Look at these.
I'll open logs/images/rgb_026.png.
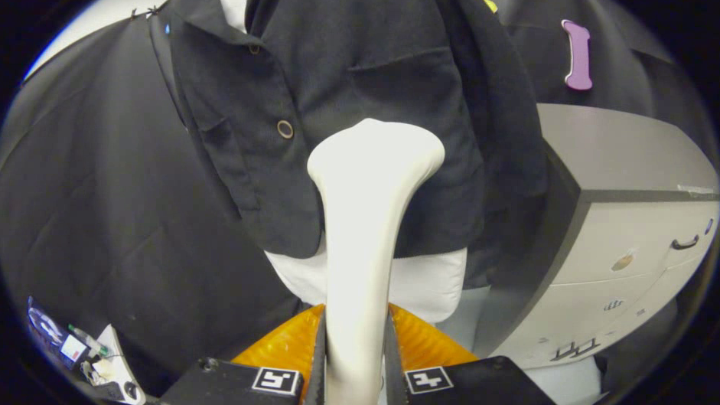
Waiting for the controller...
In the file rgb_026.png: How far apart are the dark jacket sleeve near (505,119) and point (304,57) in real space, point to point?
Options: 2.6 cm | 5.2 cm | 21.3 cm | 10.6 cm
21.3 cm
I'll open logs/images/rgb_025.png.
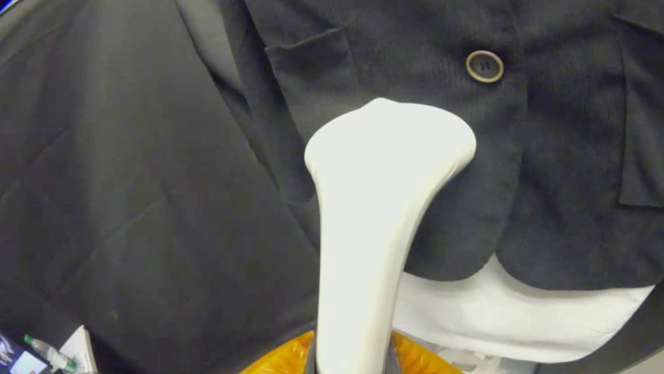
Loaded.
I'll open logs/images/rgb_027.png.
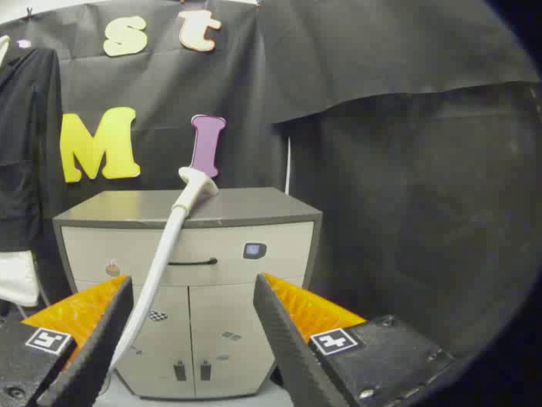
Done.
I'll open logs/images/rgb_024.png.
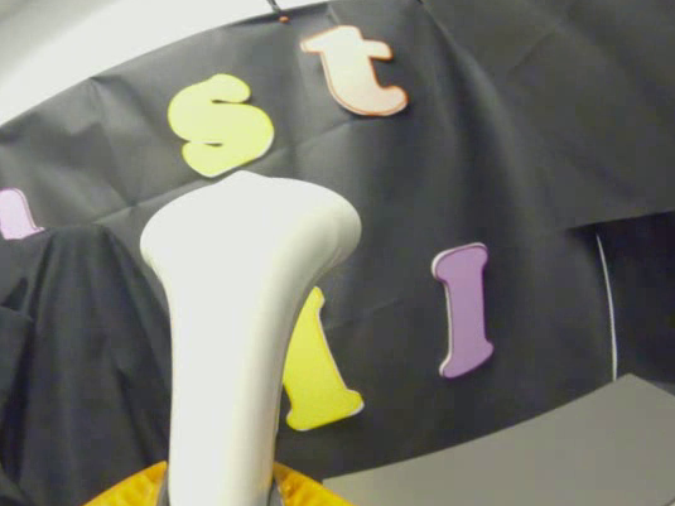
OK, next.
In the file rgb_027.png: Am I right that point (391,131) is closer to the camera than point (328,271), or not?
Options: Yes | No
Yes
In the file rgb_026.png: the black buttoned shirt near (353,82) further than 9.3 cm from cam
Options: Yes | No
Yes
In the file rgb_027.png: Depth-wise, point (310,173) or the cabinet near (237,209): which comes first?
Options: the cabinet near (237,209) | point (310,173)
the cabinet near (237,209)
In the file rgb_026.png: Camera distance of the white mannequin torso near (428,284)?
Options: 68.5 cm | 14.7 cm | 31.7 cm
31.7 cm
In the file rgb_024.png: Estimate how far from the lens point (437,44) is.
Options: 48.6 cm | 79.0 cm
79.0 cm
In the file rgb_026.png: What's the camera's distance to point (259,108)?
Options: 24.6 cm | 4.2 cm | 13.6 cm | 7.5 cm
24.6 cm
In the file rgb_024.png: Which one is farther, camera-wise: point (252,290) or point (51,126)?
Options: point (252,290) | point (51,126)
point (51,126)
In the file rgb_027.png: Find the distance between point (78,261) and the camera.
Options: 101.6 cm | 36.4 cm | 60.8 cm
36.4 cm
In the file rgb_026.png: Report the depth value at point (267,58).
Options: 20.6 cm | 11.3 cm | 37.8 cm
20.6 cm
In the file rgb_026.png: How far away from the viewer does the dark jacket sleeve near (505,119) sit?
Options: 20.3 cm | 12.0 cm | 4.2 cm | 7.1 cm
20.3 cm
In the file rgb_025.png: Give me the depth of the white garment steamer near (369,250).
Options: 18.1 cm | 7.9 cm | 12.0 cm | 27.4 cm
12.0 cm
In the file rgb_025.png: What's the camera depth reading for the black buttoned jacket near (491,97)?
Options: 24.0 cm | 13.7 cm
13.7 cm
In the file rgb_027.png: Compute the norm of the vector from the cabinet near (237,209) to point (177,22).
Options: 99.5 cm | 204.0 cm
99.5 cm
